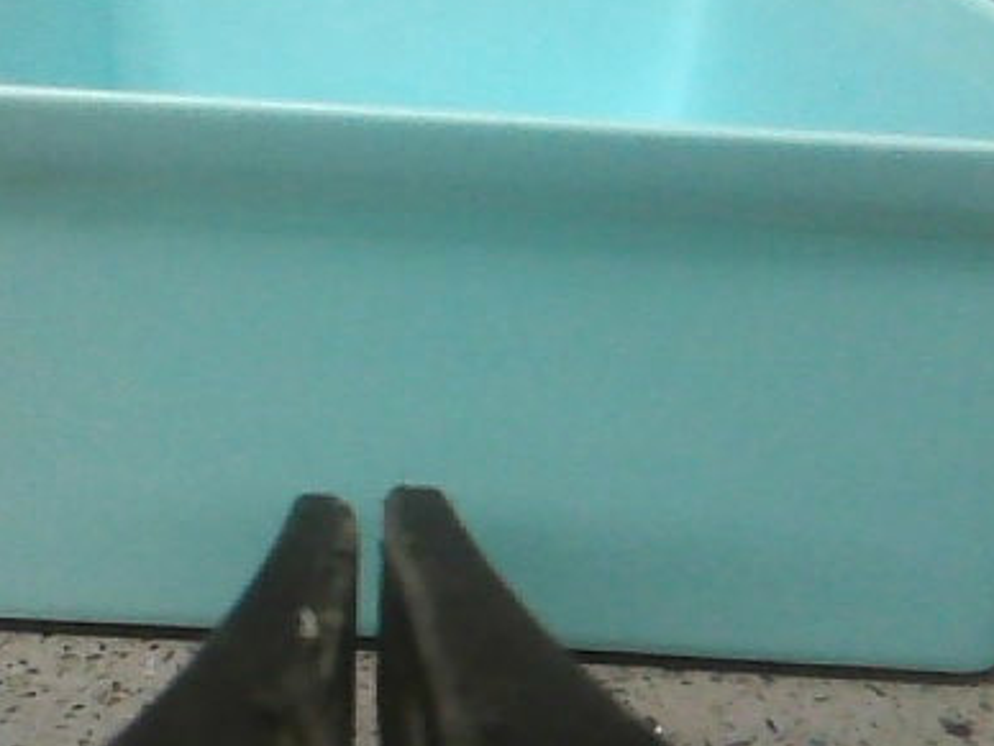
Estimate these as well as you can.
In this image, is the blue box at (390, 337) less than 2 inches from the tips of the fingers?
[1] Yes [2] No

[2] No

